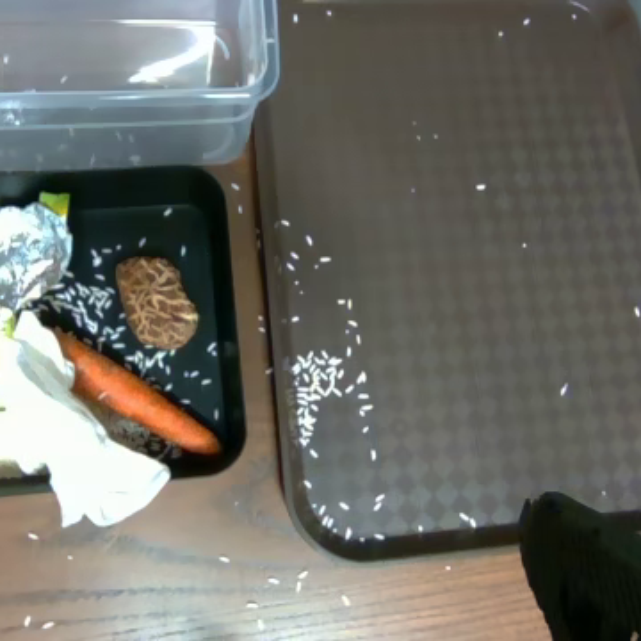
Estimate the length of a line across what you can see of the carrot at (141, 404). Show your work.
True span ≈ 9.9 cm
Opposite edges: (73, 364), (218, 451)
Span in the image = √((218 − 73)² + (451 − 364)²) = 169 px
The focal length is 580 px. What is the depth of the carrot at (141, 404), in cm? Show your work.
Distance = focal length × true span / span in the image = 580 × 9.9 / 169 = 34.0 cm
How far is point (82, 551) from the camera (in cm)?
34.6
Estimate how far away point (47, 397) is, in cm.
28.9
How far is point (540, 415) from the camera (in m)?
0.381
